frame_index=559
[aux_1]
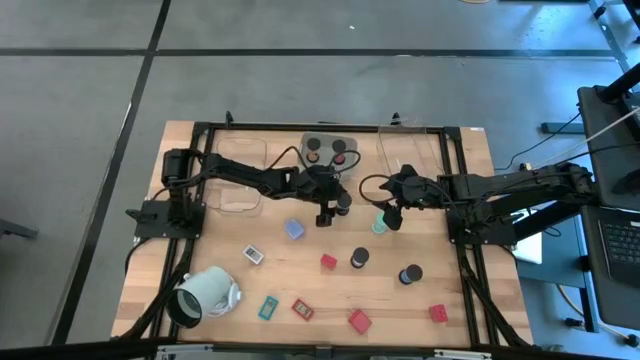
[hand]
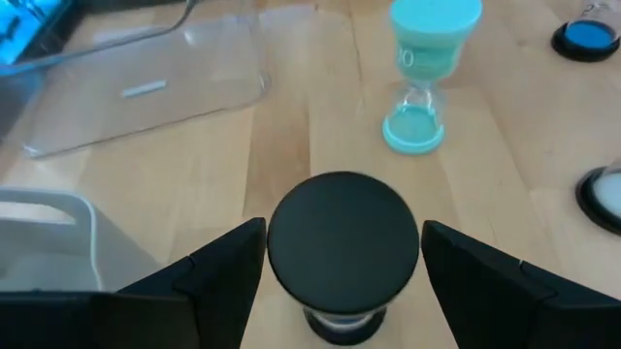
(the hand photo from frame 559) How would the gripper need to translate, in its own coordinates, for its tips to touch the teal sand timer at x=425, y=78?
right 5.3 cm, up 4.8 cm and forward 8.8 cm

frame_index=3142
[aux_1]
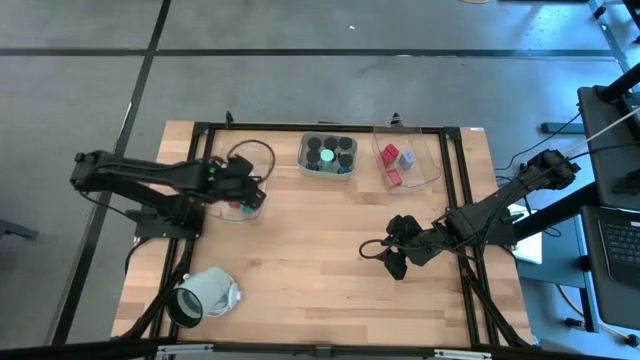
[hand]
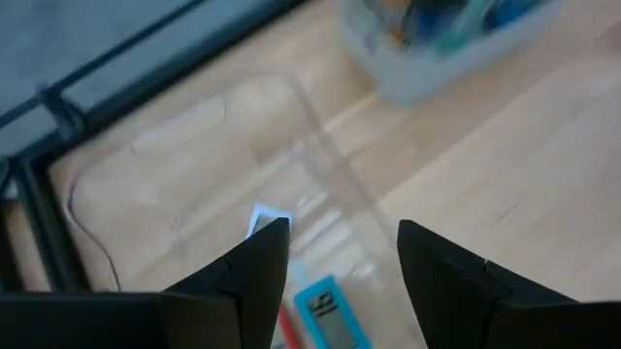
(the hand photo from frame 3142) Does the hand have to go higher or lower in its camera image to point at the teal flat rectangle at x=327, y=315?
down

